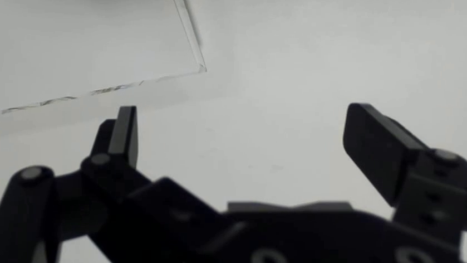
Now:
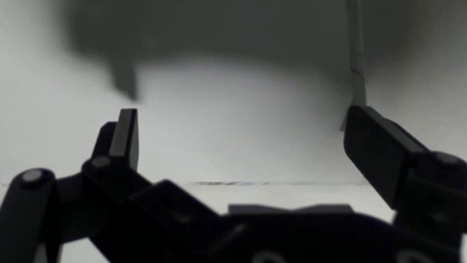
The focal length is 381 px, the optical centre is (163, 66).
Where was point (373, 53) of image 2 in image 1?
out of view
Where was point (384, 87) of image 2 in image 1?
out of view
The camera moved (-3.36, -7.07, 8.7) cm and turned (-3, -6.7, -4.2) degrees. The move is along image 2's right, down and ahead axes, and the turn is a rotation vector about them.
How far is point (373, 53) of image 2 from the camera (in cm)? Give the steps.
Same point in image 1: out of view, so can't triangulate
Depth by eye ~ 16.2 cm
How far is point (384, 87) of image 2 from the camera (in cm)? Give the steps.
Same point in image 1: out of view, so can't triangulate
Depth by eye ~ 16.8 cm
